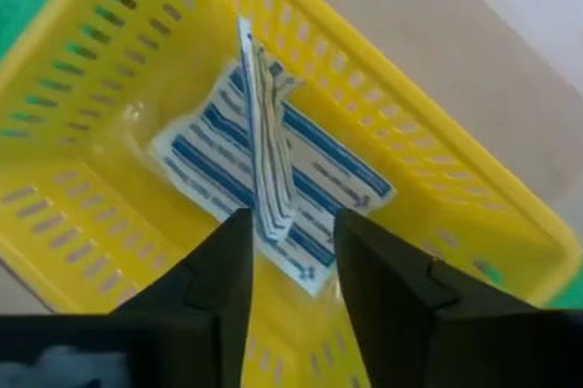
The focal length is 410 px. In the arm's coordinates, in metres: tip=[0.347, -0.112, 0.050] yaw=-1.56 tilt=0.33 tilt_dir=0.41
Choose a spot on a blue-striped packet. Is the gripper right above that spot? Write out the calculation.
Blue-striped packet: at (269, 151)
Going straight down, the gripper lands at: (307, 202)
Offset right in the image ≈ -0.014 m
Offset up in the image ≈ 0.020 m
Image right, in the arm's axes = (cos(yaw), sin(yaw)) = (cos(-1.56), sin(-1.56)) = (0.011, -1.000)
Image up, in the arm's axes = (-sin(yaw), cos(yaw)) = (1.000, 0.011)
Move = offset right * image right + offset up * image up = -0.014 * (0.011, -1.000) + 0.020 * (1.000, 0.011) = (0.020, 0.014) m
Goal = tip + move = (0.347, -0.112) + (0.020, 0.014) = (0.367, -0.098) m
Length of the move = sqrt(0.020^2 + 0.014^2) = 0.024 m
Lined up (within 0.02 m)? 0.024 >= 0.02, so no
